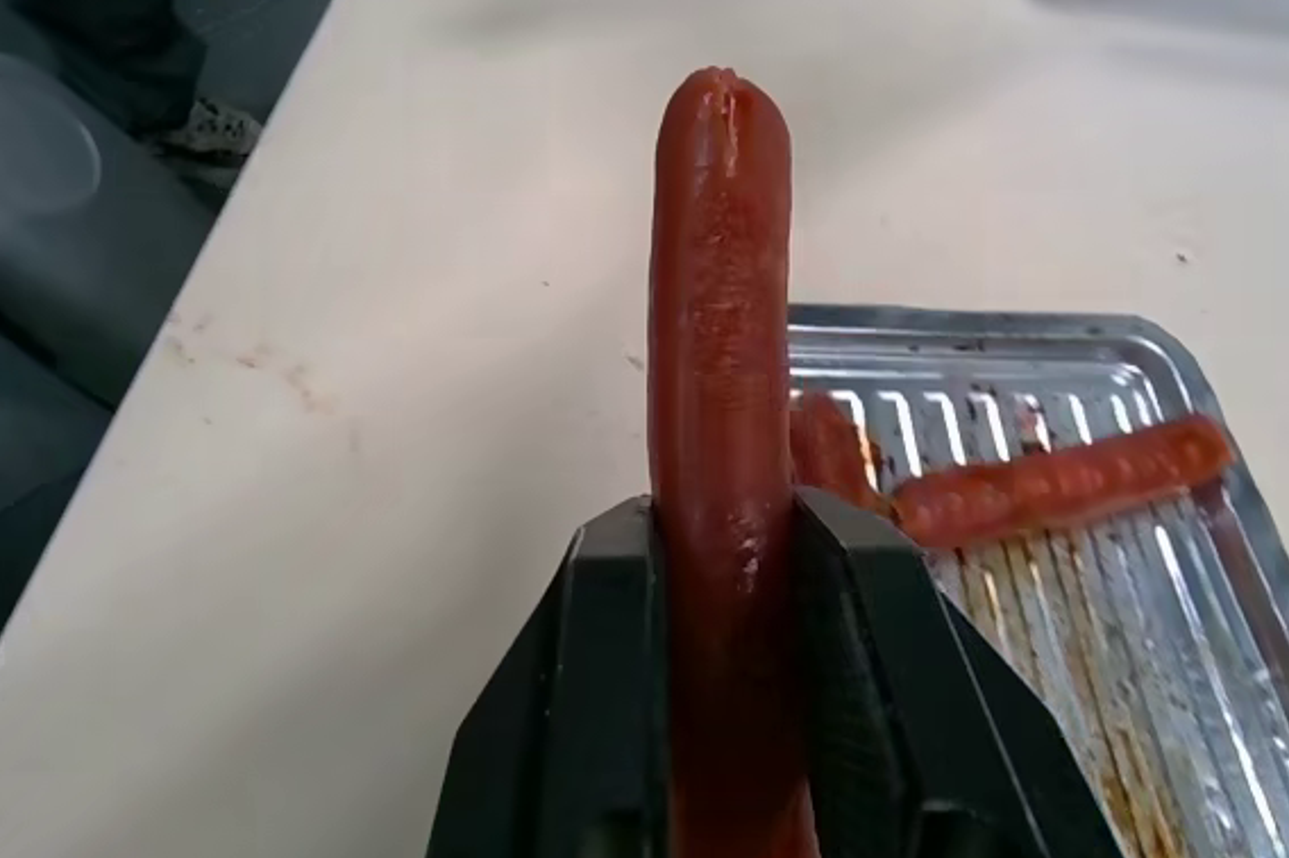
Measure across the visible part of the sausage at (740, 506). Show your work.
Actual size ≈ 1.4 cm
Edges: (654, 510), (792, 504)
Size in pixels = sqrt((792 - 654)^2 + (510 - 504)^2) = 138 px
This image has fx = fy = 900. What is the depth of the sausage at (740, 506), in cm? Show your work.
Distance from the camera = focal length * actual size / size in pixels = 900 * 1.4 / 138 = 9.1 cm
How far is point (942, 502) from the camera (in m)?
0.205
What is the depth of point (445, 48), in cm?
25.4
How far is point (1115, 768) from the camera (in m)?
0.196
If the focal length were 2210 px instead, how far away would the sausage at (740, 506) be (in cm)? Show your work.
Distance from the camera = focal length * actual size / size in pixels = 2210 * 1.4 / 138 = 22.4 cm
